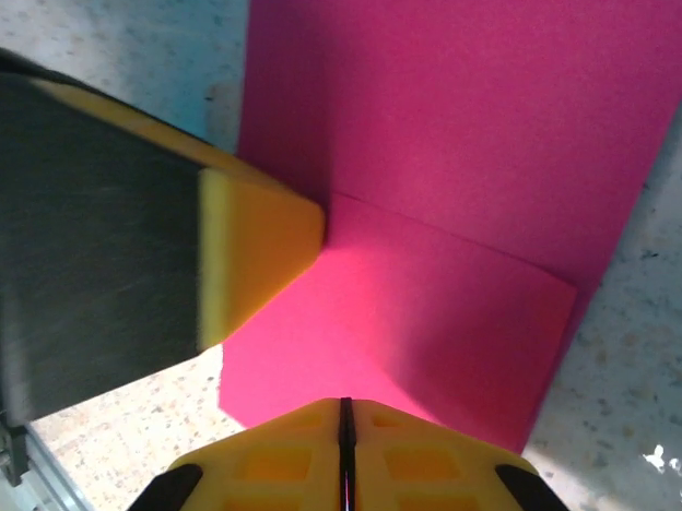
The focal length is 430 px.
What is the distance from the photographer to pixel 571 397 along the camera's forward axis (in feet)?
0.28

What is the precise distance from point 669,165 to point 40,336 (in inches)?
4.17

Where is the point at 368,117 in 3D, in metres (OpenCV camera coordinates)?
(0.006, -0.031, 0.096)

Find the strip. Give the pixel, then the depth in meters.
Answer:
[459, 138], 0.085 meters

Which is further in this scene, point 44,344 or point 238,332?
point 238,332

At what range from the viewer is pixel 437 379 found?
0.10 meters

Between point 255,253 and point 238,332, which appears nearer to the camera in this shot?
point 255,253

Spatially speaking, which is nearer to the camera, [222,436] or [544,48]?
[544,48]

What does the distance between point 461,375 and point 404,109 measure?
0.196 feet

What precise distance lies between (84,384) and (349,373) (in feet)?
0.21

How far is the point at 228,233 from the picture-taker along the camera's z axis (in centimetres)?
7.7

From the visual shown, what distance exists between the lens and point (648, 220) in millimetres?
71

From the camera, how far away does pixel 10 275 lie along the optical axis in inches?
2.58

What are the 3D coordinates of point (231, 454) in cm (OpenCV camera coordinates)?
(-1.7, 3.1, 6.5)

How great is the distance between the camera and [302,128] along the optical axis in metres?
0.11

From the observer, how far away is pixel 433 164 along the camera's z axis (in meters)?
0.09

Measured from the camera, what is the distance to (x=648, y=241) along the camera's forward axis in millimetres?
71

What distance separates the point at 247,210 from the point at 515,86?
54 mm
